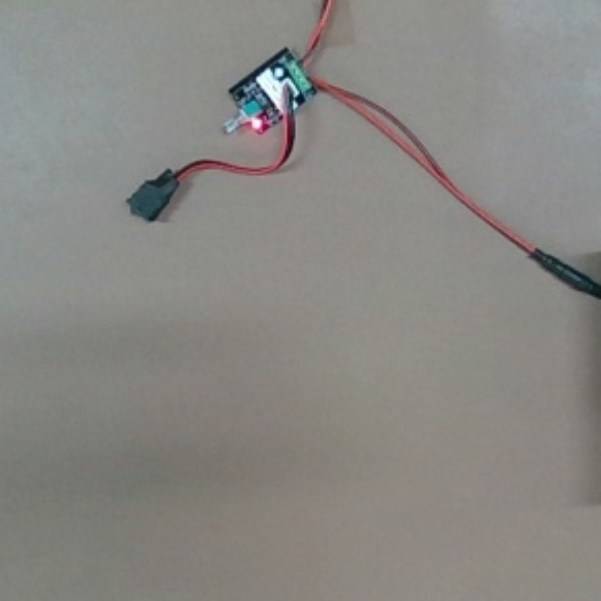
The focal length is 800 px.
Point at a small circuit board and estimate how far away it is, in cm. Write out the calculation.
Position in the image: (279, 79)
Edge pixels: (226, 126), (303, 69)
Size in the image = √((303 - 226)² + (126 - 69)²) = 96 px
Real size ≈ 6.4 cm
Depth = focal length × real size / size in the image = 800 × 6.4 / 96 = 53.3 cm
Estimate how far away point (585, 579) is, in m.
0.62
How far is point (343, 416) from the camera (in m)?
0.59
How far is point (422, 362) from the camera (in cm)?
58.1
